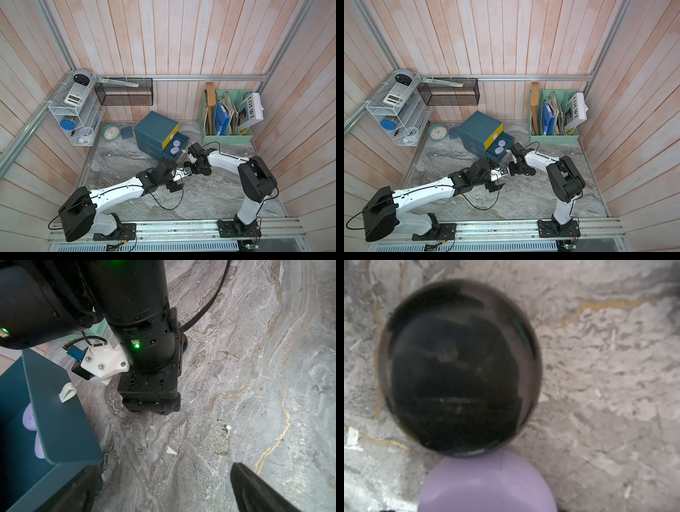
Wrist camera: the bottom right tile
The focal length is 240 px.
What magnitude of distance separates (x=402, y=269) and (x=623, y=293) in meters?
0.069

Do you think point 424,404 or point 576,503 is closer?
point 424,404

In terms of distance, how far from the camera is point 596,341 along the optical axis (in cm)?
8.1

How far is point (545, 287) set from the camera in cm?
7.7

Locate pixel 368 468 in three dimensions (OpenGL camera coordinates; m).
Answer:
(-0.062, -0.033, -0.097)

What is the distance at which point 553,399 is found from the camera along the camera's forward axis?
86 millimetres

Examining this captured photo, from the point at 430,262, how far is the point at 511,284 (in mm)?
27

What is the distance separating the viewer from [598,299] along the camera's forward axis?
7.8 cm

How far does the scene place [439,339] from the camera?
6.2cm

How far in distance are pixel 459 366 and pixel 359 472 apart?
75mm

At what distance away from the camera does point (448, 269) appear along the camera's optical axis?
0.075 metres

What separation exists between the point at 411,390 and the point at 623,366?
65 millimetres

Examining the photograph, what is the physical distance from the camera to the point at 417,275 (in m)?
0.076

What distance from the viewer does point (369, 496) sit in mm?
101

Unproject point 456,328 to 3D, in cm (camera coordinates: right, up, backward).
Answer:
(-1.5, 1.4, -6.1)

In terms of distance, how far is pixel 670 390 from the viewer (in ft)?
0.278

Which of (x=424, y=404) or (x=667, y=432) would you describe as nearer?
(x=424, y=404)

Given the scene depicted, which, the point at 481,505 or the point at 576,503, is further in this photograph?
the point at 576,503

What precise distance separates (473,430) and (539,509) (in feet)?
0.107

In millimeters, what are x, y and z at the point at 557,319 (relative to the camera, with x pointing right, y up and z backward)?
(13, 19, -79)

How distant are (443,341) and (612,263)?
5.3 cm
